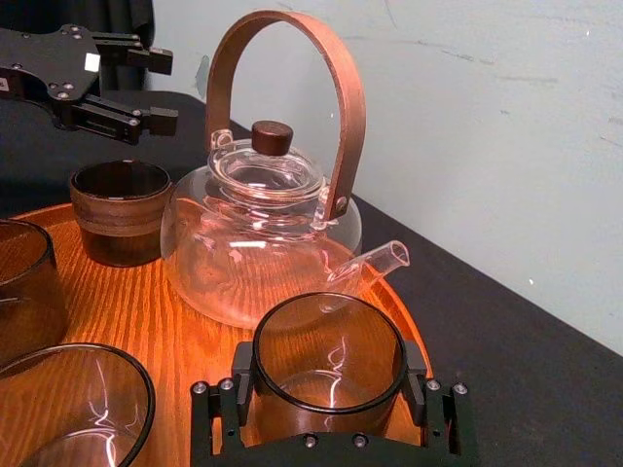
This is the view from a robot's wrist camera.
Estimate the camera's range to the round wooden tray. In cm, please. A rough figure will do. 26
